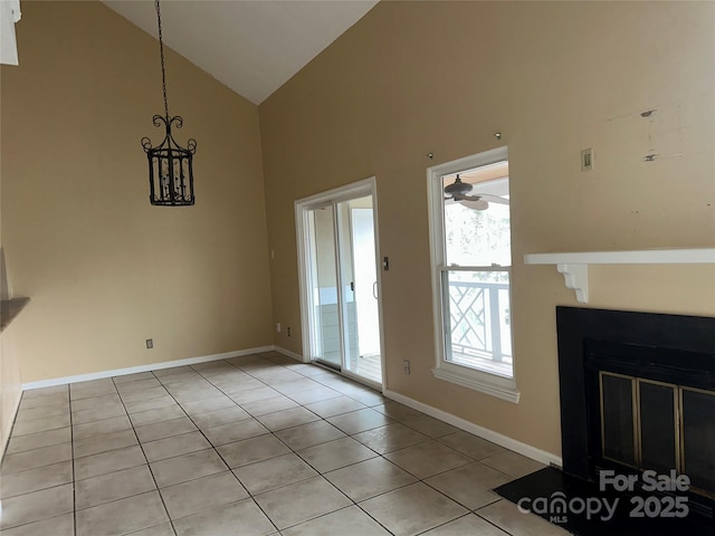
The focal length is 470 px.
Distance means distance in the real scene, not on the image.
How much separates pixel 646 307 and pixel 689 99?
93 centimetres

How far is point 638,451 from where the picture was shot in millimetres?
2387

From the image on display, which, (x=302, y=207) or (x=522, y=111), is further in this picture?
(x=302, y=207)

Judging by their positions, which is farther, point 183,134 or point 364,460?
point 183,134

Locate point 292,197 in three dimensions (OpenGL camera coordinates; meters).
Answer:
(-0.77, 0.83, -5.58)

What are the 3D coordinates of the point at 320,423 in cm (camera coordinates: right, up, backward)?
(-29, -119, -362)

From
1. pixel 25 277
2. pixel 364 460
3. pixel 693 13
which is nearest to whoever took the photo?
pixel 693 13

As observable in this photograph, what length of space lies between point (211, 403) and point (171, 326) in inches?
71.7

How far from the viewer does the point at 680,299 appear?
83.0 inches

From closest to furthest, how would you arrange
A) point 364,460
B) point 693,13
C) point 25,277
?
point 693,13 < point 364,460 < point 25,277

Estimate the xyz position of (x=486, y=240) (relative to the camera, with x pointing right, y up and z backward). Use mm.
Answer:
(868, 184, -3193)

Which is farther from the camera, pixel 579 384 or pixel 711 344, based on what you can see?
pixel 579 384

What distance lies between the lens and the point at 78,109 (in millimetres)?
5203

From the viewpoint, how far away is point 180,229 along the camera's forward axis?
18.9ft

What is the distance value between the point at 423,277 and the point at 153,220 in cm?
358

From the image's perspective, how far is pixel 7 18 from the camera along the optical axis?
71.9 inches

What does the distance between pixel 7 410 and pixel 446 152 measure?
12.8 ft

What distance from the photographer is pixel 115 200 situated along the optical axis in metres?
5.40

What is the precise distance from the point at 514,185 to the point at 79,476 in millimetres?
3214

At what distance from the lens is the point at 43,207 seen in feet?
16.5

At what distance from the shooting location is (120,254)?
543cm

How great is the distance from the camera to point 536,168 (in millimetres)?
2688

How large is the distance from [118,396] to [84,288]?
1.40 m
